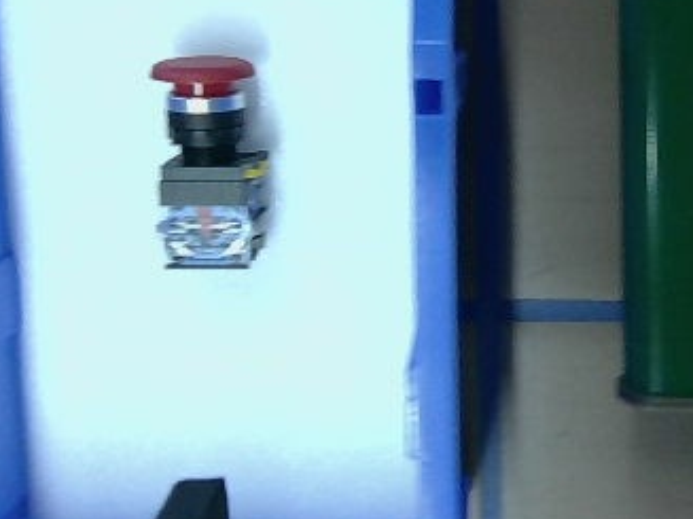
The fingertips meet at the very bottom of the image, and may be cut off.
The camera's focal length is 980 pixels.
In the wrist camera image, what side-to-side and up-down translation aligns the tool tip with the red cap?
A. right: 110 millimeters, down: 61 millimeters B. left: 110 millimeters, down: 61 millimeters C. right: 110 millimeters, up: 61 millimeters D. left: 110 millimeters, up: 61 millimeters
D
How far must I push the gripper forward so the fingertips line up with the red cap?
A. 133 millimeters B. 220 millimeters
B
